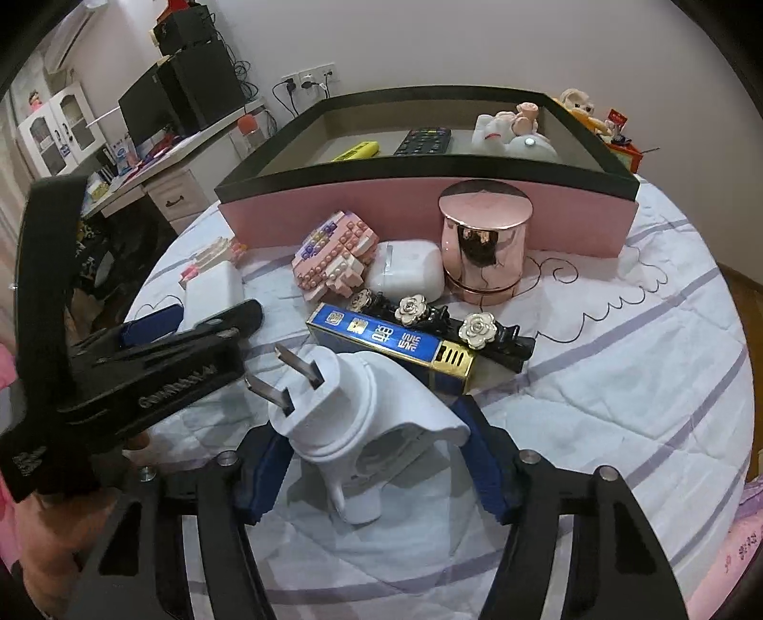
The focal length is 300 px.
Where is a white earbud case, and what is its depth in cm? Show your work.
Pixel: (408, 274)
Endpoints: (368, 270), (443, 271)
Size in pixels = √((443 - 368)² + (271 - 270)²) = 75 px
True size ≈ 3.9 cm
Distance from the camera = focal length × true size / size in pixels = 300 × 3.9 / 75 = 15.6 cm
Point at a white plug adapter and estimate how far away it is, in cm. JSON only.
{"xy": [353, 420], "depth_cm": 8.3}
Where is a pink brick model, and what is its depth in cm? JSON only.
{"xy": [334, 260], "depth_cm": 14.6}
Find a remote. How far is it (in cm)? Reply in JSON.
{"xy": [422, 141], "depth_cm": 23.5}
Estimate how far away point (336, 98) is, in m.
0.286
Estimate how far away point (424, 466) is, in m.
0.107
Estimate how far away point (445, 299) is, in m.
0.154
